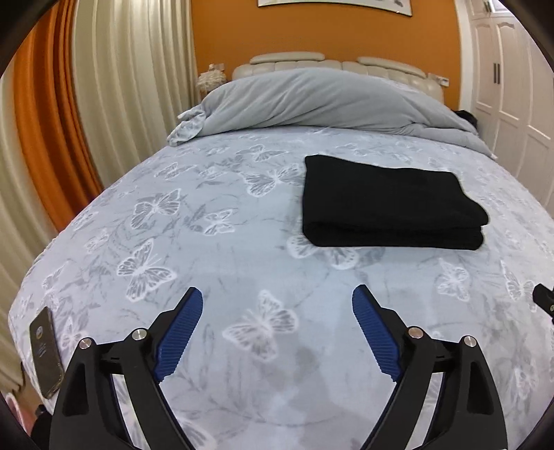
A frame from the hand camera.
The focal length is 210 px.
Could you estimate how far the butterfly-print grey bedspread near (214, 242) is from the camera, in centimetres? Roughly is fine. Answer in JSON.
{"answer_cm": 30}
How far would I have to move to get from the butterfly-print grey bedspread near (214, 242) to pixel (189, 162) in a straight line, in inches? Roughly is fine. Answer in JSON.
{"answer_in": 15}
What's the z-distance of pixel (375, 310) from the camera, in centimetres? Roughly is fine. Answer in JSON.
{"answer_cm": 9}
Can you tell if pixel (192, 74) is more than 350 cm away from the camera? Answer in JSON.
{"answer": false}
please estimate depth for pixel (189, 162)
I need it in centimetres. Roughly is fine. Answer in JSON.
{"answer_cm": 58}
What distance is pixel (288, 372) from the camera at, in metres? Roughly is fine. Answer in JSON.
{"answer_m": 0.16}
